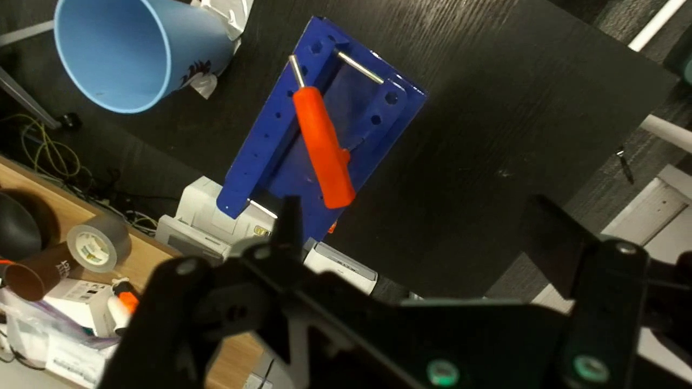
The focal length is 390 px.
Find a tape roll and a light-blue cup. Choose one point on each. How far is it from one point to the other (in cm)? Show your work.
Tape roll: pixel (95, 246), depth ~ 84.4 cm
Light-blue cup: pixel (114, 53), depth ~ 32.6 cm
Offset in the image plane ~ 41.8 cm
Depth offset = 84.4 - 32.6 = 51.8 cm
Straight-line distance = sqrt(offset in the image plane**2 + depth offset**2) = sqrt(41.8**2 + 51.8**2) = 66.6 cm
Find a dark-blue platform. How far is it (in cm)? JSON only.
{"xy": [265, 140], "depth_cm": 33.9}
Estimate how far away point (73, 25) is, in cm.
28.9
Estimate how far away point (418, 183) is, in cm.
41.9
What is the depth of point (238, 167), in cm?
35.7
